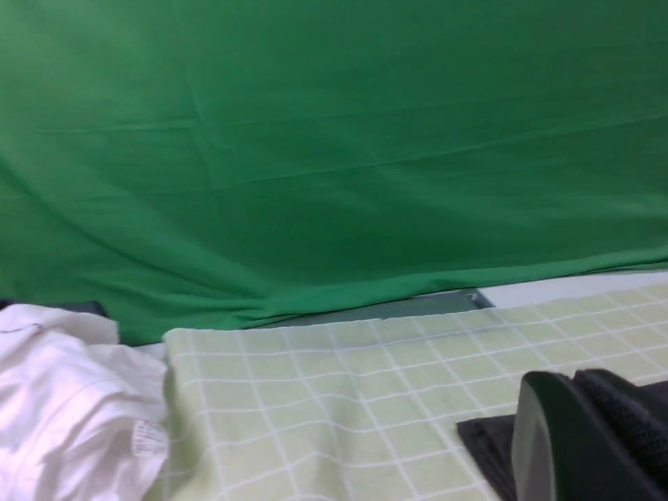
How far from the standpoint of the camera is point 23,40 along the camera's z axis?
0.585m

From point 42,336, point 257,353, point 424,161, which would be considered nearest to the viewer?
point 42,336

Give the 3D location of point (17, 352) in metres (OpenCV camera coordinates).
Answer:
(-0.229, 0.074, 0.454)

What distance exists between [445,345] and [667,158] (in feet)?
1.293

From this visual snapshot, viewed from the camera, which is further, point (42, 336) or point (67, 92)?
point (67, 92)

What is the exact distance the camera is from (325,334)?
0.652 metres

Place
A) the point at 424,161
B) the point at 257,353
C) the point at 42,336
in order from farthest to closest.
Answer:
the point at 424,161
the point at 257,353
the point at 42,336

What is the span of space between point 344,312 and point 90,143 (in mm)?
321

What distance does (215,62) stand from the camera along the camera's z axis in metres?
0.623

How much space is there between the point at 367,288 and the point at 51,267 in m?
0.345

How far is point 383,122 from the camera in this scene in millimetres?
683

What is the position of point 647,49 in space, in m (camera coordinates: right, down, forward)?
(0.358, -0.230, 0.729)

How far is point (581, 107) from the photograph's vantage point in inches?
28.96

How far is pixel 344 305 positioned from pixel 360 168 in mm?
155

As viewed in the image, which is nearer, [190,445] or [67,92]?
[190,445]

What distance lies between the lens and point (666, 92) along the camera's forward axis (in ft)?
2.484

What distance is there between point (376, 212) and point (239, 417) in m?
0.300

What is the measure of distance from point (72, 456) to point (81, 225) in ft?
0.960

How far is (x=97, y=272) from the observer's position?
674 mm

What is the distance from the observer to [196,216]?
67.2cm

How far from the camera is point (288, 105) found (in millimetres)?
653

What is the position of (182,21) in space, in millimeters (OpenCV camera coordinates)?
(-145, -218, 604)
